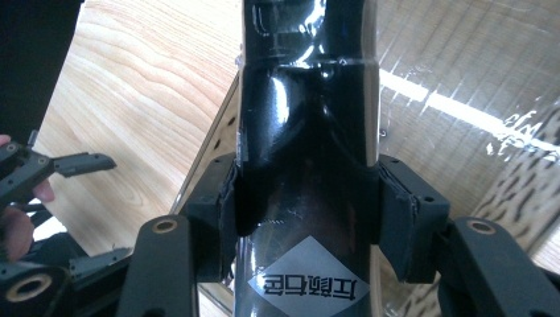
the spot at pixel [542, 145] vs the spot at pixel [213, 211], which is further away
spot at pixel [542, 145]
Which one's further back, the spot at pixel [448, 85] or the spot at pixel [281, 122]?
spot at pixel [448, 85]
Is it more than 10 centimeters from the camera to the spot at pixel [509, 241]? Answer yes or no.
no
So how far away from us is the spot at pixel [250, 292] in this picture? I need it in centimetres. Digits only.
8.0
